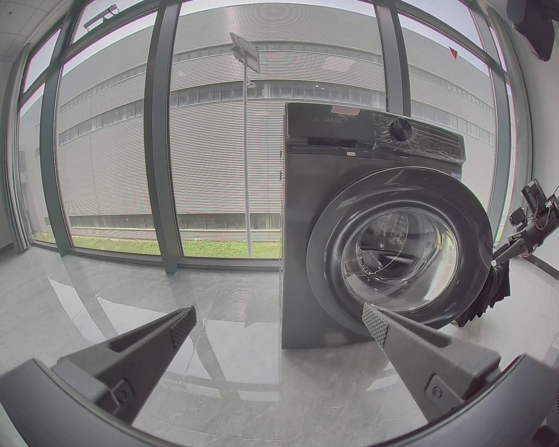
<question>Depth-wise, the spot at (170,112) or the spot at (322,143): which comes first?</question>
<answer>spot at (322,143)</answer>
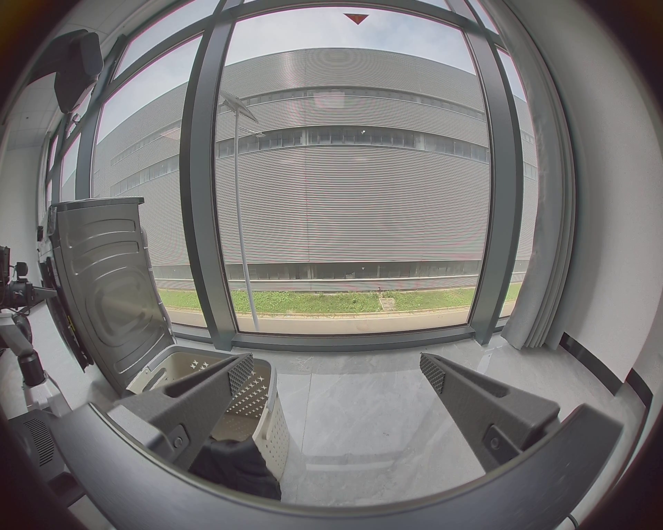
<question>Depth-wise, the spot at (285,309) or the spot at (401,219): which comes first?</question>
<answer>spot at (401,219)</answer>
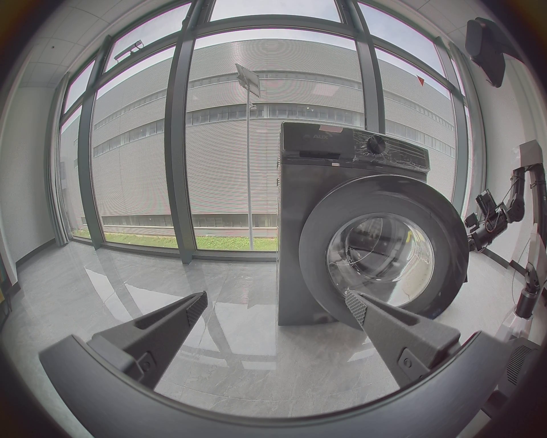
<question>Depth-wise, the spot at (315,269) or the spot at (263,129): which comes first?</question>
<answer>spot at (315,269)</answer>
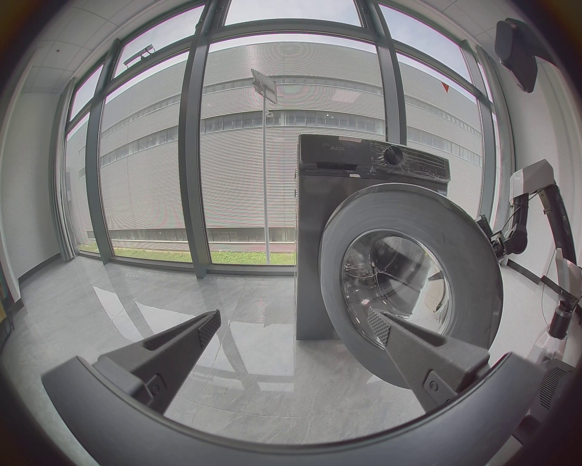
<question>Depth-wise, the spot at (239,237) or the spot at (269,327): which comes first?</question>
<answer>spot at (269,327)</answer>
